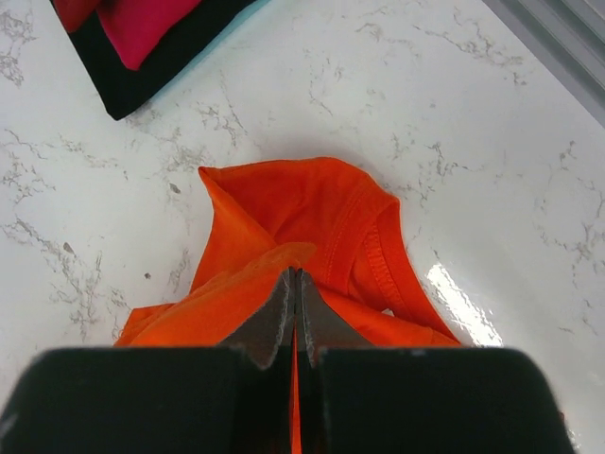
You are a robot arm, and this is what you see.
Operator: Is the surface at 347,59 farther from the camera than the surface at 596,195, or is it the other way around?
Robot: The surface at 347,59
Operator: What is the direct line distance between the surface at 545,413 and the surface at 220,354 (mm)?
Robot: About 28 millimetres
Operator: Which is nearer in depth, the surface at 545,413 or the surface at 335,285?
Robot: The surface at 545,413
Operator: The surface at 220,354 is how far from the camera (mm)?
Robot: About 34 millimetres
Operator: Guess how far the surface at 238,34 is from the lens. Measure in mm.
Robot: About 315 millimetres
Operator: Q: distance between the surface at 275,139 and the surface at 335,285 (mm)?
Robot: About 126 millimetres
